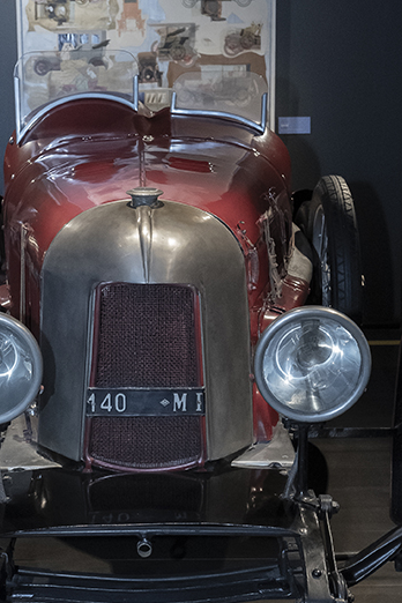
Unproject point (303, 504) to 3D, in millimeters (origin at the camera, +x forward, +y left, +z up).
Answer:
(2488, -241, -480)

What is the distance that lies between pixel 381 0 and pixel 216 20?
99 centimetres

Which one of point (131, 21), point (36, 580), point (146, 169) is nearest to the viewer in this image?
point (36, 580)

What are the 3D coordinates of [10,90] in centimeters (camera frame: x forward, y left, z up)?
(624, 113, 126)

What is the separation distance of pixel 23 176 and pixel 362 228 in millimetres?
3350

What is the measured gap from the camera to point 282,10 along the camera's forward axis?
6221mm

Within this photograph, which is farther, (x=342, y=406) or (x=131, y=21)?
(x=131, y=21)

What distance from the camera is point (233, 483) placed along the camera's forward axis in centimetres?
264

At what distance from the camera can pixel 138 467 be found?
2.61 metres

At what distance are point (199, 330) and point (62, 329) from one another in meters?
0.35

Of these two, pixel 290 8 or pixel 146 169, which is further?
pixel 290 8

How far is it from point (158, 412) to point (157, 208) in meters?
0.53

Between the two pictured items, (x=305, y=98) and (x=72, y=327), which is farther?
(x=305, y=98)

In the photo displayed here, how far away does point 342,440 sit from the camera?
440 cm

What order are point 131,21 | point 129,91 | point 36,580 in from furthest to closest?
point 131,21 → point 129,91 → point 36,580

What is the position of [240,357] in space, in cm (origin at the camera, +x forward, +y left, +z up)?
(269, -10, -14)

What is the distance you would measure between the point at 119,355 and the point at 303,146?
4022 millimetres

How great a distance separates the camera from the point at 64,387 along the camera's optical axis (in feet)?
8.60

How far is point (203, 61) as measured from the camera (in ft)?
20.4

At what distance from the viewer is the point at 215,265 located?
2652mm

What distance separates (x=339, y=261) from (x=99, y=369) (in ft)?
5.85

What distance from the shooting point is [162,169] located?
312 centimetres

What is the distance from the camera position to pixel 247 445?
106 inches
